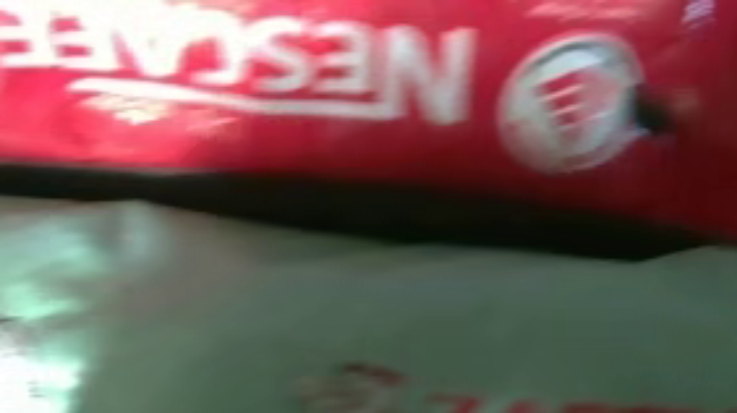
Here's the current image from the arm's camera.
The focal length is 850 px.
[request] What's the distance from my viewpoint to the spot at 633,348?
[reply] 8.6cm
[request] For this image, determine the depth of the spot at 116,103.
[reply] 9.2cm
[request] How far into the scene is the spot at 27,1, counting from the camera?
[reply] 8.8cm
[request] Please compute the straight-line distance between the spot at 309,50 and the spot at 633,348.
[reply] 4.5cm
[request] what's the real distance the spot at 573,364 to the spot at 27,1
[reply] 6.5cm
